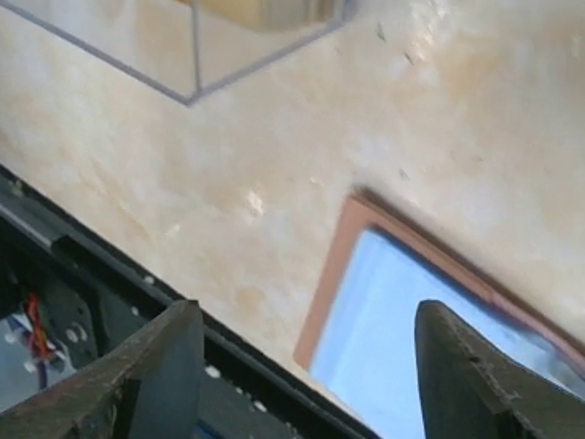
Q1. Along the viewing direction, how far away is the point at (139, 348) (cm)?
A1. Around 11 cm

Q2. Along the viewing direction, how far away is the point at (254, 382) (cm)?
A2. Around 36 cm

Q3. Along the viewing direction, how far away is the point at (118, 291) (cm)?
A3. Around 41 cm

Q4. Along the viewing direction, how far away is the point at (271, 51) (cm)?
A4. Around 22 cm

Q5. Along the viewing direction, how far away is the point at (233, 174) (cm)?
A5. Around 28 cm

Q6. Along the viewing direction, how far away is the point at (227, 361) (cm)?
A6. Around 37 cm

